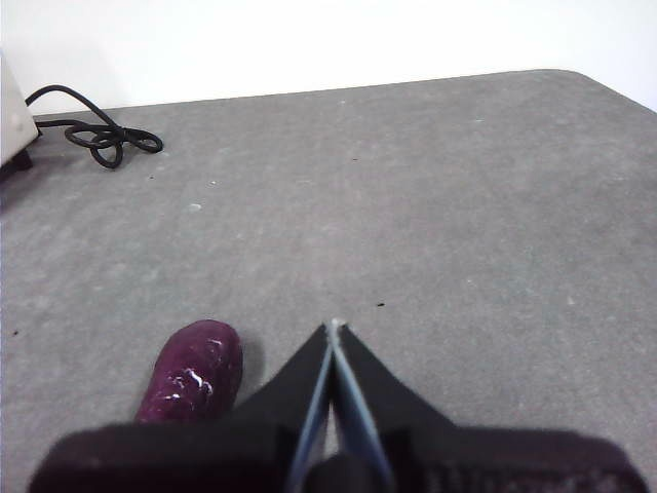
Depth estimate for the spot at pixel <288, 275>, please.
I'd say 0.347 metres.
Depth estimate for the spot at pixel <567, 66>, please.
I'd say 0.764 metres.
Depth estimate for the spot at pixel <169, 228>, please.
I'd say 0.415 metres.
Depth estimate for the spot at pixel <110, 346>, please.
I'd say 0.298 metres.
Depth estimate for the spot at pixel <339, 393>, please.
I'd say 0.109 metres.
Depth estimate for the spot at pixel <385, 407>, please.
I'd say 0.085 metres.
